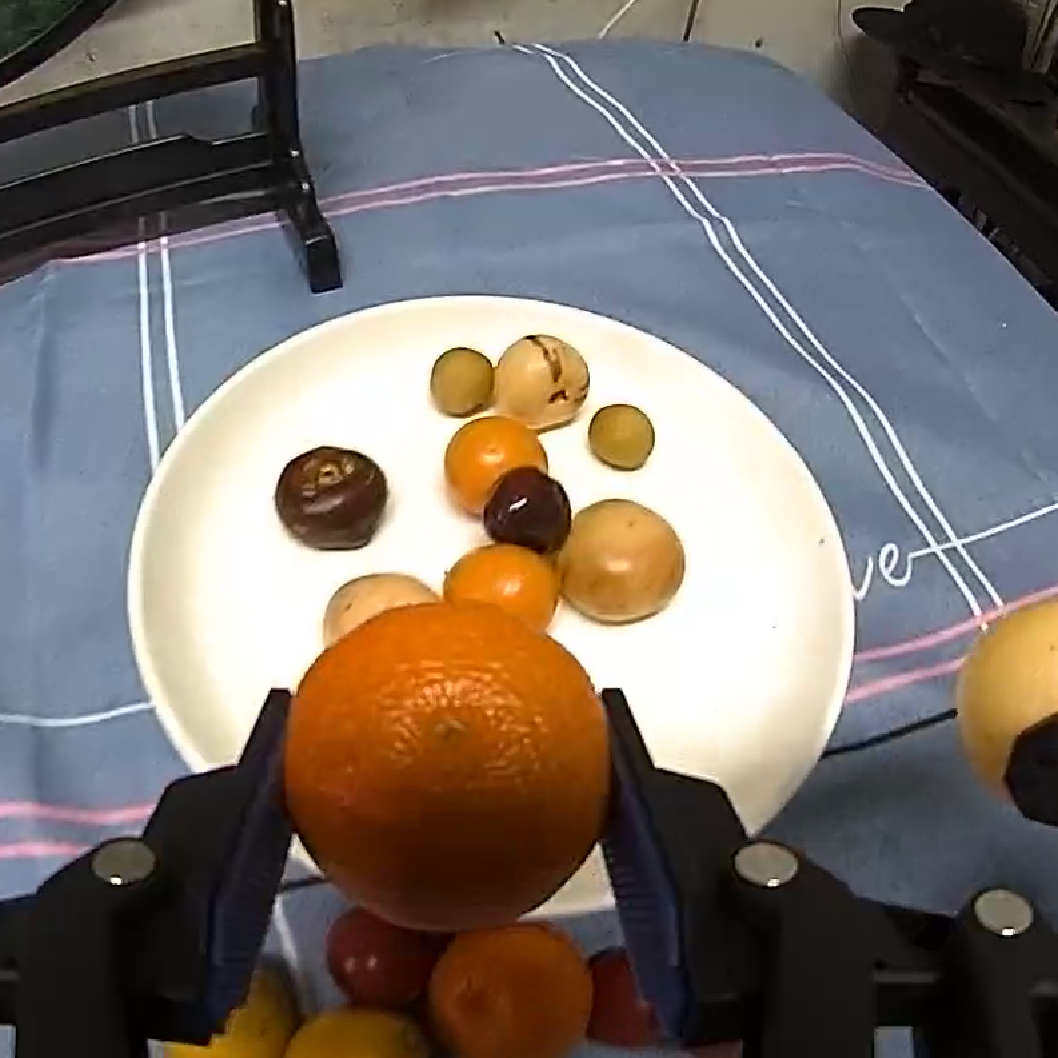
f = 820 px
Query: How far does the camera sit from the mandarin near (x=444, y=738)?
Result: Approx. 0.092m.
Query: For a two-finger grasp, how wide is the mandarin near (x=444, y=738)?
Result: Approx. 0.040m.
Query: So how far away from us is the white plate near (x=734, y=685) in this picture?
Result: Approx. 0.271m.
